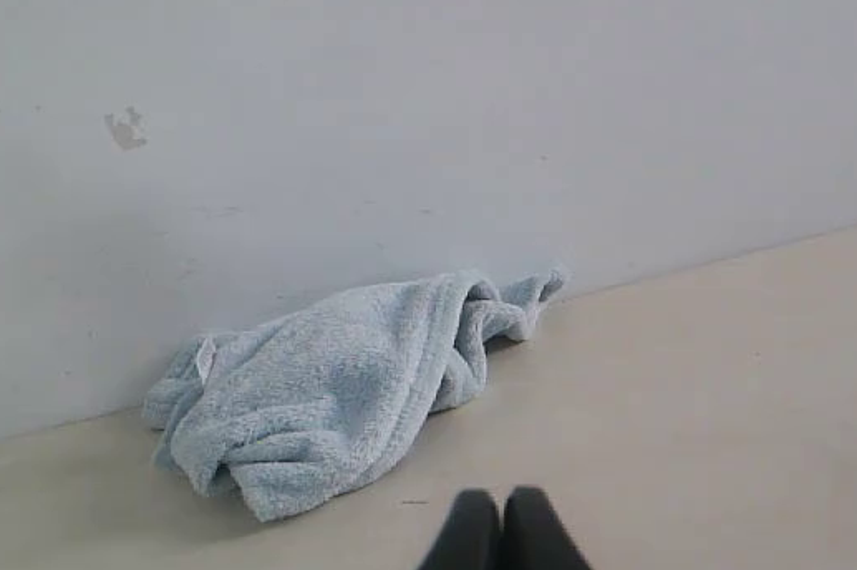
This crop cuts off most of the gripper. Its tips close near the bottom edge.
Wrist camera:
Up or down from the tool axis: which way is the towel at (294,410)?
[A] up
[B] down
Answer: B
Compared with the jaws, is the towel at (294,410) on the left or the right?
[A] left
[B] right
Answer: A
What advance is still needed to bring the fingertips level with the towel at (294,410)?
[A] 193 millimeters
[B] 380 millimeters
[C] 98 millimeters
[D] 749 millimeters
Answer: B
